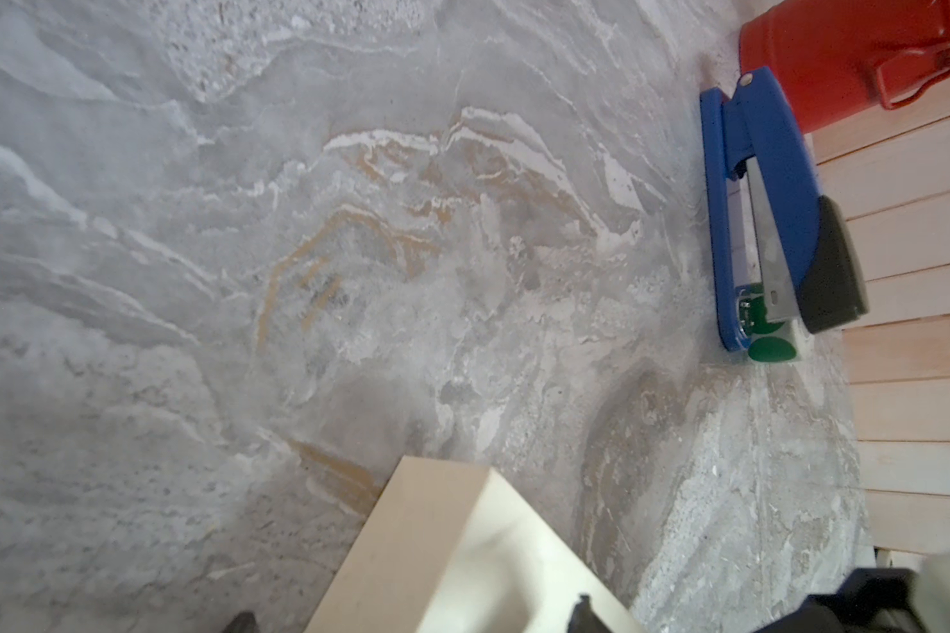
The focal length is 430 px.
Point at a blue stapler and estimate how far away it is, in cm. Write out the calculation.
Position in the image: (811, 283)
Edges: (723, 93), (795, 320)
Apparent size = sqrt((795 - 723)^2 + (320 - 93)^2) = 238 px
True size ≈ 14.1 cm
Distance = focal length * true size / apparent size = 430 * 14.1 / 238 = 25.5 cm
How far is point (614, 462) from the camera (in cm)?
18.9
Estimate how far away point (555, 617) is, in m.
0.10
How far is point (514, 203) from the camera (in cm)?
16.1
